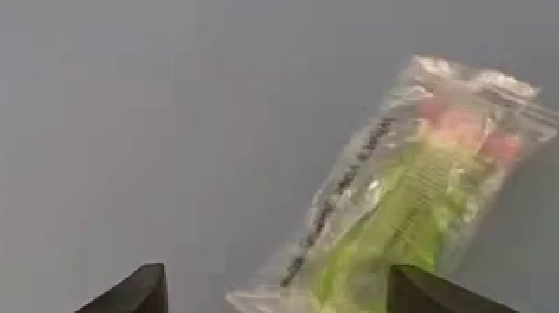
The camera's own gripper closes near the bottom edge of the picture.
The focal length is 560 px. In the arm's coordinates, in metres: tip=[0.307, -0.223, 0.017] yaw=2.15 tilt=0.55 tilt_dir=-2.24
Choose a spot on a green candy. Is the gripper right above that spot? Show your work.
Green candy: at (390, 218)
Where the gripper would land: (290, 301)
Error right in the image ≈ 0.023 m
Error up in the image ≈ 0.017 m
Image right, in the arm's axes = (cos(yaw), sin(yaw)) = (cos(2.15), sin(2.15)) = (-0.547, 0.837)
Image up, in the arm's axes = (-sin(yaw), cos(yaw)) = (-0.837, -0.547)
Move = error right · image right + error up · image up = 0.023 · (-0.547, 0.837) + 0.017 · (-0.837, -0.547) = (-0.027, 0.010) m
Target = tip + move = (0.307, -0.223) + (-0.027, 0.010) = (0.280, -0.213) m
Length of the move = √((-0.027)² + 0.010²) = 0.029 m
Lined up (within 0.02 m)? 0.029 ≥ 0.02, so no
